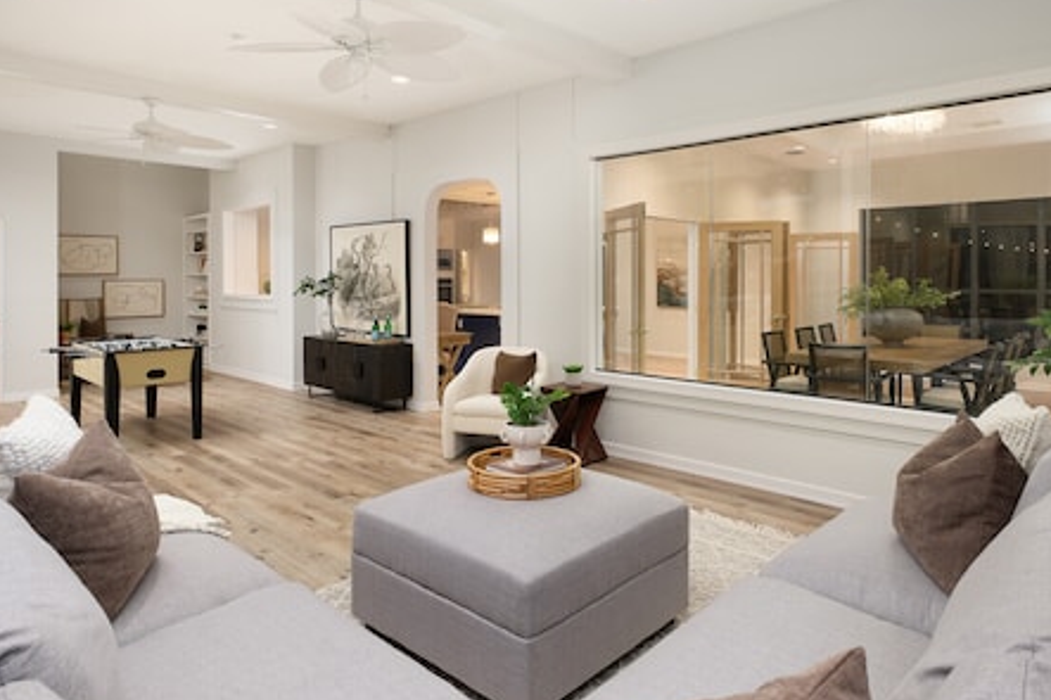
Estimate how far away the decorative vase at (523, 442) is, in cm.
274.4
